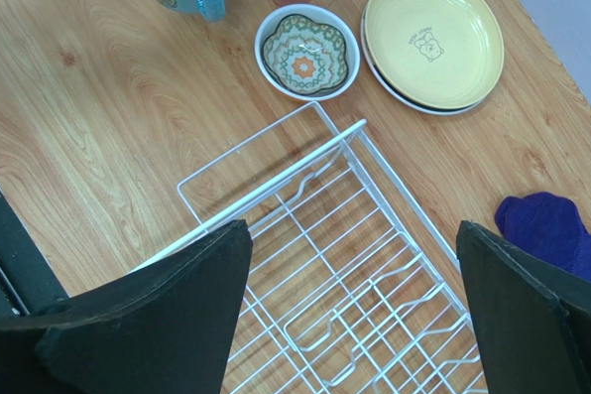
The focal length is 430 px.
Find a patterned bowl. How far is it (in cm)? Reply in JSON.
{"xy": [304, 46], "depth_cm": 51.5}
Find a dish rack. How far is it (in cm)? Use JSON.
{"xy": [354, 350], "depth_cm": 46.7}
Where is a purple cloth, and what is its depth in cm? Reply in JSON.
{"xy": [538, 221], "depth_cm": 54.3}
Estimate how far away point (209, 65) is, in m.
0.494
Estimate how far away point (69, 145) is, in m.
0.434
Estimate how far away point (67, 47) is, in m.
0.453
